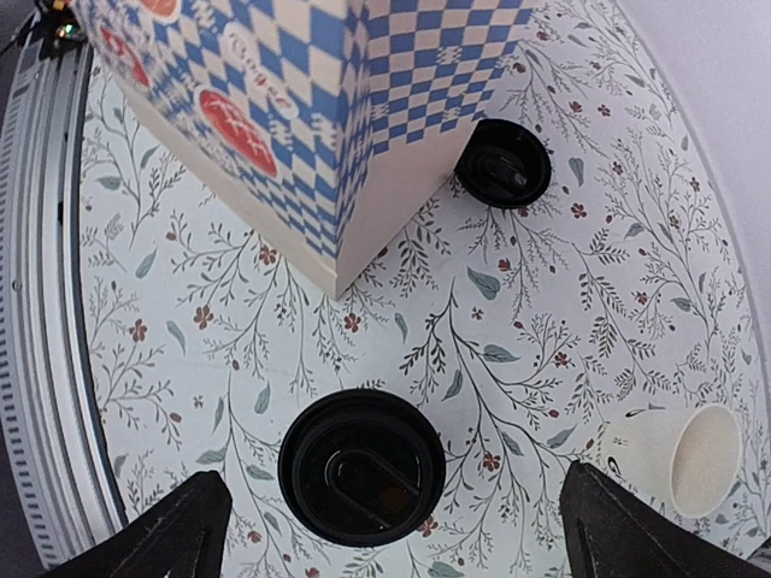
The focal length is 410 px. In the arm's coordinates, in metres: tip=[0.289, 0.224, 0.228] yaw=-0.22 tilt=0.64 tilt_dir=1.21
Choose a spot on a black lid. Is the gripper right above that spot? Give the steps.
Black lid: at (363, 454)
Where the gripper would land: (371, 432)
Gap right in the image ≈ -0.005 m
Gap up in the image ≈ -0.011 m
Image right, in the arm's axes = (cos(yaw), sin(yaw)) = (cos(-0.22), sin(-0.22)) = (0.976, -0.218)
Image up, in the arm's axes = (-sin(yaw), cos(yaw)) = (0.218, 0.976)
Move = gap right * image right + gap up * image up = -0.005 * (0.976, -0.218) + (-0.011) * (0.218, 0.976) = (-0.007, -0.010) m
Goal = tip + move = (0.289, 0.224) + (-0.007, -0.010) = (0.282, 0.214) m
Length of the move = sqrt((-0.007)^2 + (-0.010)^2) = 0.012 m
Lined up (within 0.02 m)? 0.012 < 0.02, so yes
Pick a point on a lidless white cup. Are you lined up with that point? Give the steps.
Lidless white cup: at (689, 464)
Where the gripper would land: (371, 432)
Gap right in the image ≈ 0.243 m
Gap up in the image ≈ -0.060 m
Image right, in the arm's axes = (cos(yaw), sin(yaw)) = (cos(-0.22), sin(-0.22)) = (0.976, -0.218)
Image up, in the arm's axes = (-sin(yaw), cos(yaw)) = (0.218, 0.976)
Move = gap right * image right + gap up * image up = 0.243 * (0.976, -0.218) + (-0.060) * (0.218, 0.976) = (0.224, -0.112) m
Goal = tip + move = (0.289, 0.224) + (0.224, -0.112) = (0.513, 0.112) m
Length of the move = sqrt(0.224^2 + (-0.112)^2) = 0.250 m
Lined up (within 0.02 m)? 0.250 >= 0.02, so no
